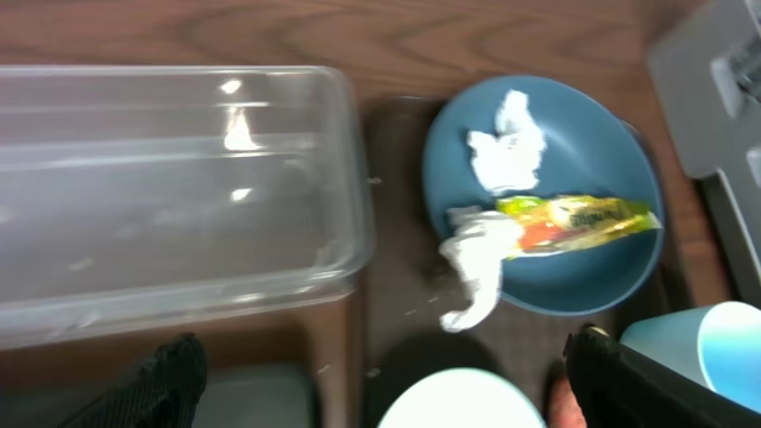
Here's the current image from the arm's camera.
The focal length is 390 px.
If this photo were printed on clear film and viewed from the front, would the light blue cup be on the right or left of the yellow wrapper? right
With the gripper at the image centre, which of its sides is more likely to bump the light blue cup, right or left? right
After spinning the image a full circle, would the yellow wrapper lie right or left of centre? right
